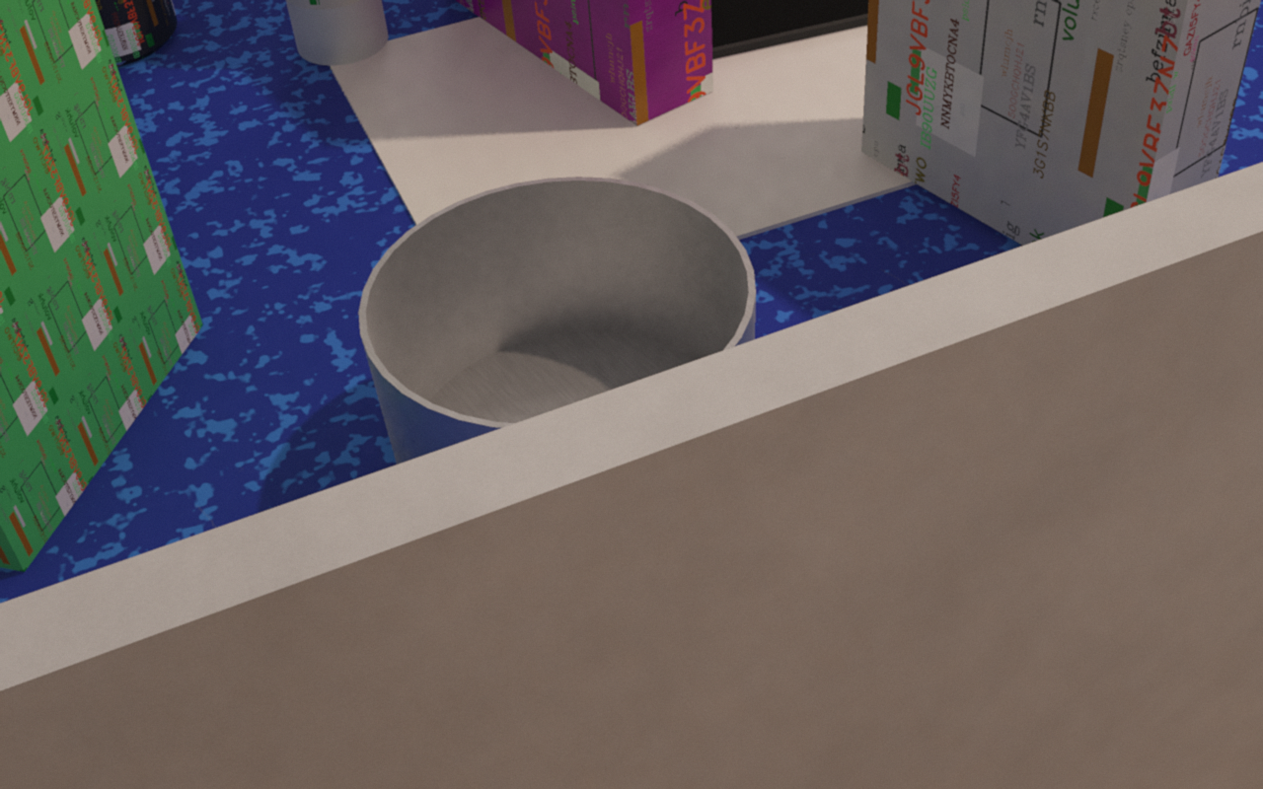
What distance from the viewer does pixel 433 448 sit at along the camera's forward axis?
2.034 ft

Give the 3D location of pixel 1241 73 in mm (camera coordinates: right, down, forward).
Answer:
(286, -150, 711)

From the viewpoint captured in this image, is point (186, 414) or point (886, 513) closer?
point (886, 513)

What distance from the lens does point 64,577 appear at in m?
0.675

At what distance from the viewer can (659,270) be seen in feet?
2.393

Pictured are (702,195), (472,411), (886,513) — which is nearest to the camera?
(886,513)

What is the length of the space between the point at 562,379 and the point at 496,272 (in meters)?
0.061

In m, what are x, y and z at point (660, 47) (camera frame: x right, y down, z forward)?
(0.017, -0.202, 0.884)

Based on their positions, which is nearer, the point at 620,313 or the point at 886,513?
the point at 886,513

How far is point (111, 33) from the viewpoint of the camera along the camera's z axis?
982 millimetres

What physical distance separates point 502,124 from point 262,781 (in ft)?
2.175

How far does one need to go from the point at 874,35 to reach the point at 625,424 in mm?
573

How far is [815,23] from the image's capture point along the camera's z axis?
96.7cm

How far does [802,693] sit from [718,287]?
35.7cm

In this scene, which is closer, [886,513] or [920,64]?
[886,513]

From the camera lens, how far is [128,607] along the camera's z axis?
26.9cm

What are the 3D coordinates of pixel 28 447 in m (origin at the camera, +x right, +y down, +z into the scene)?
(-0.266, 0.023, 0.668)

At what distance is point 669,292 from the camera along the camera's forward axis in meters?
0.735

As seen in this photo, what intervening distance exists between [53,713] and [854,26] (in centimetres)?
80.4

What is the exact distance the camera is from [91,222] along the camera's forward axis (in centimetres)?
69.1

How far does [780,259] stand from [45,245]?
36.6cm

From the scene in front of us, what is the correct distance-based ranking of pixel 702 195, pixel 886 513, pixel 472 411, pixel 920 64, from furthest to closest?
1. pixel 702 195
2. pixel 920 64
3. pixel 472 411
4. pixel 886 513

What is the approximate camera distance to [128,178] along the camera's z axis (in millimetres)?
714
